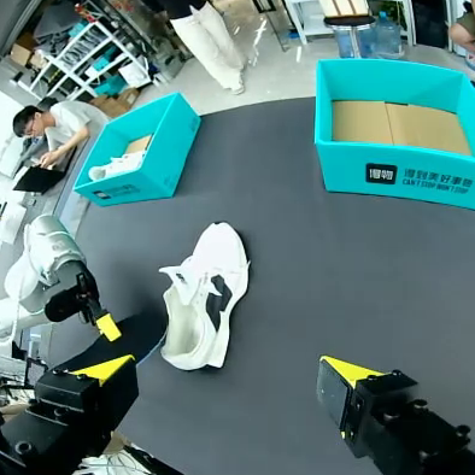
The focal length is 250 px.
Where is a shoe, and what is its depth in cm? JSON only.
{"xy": [207, 288], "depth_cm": 42.9}
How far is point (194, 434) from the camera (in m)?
0.443
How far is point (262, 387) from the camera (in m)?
0.418
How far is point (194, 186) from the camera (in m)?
0.631
